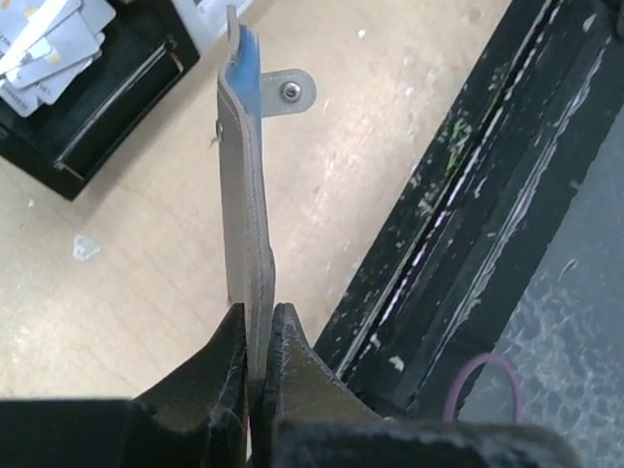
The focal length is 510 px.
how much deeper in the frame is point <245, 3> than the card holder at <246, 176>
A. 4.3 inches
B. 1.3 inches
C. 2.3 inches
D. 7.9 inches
D
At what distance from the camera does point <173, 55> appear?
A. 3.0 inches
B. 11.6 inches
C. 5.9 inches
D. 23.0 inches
B
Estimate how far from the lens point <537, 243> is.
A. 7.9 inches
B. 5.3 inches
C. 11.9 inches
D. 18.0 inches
D
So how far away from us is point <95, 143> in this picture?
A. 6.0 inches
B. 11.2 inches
B
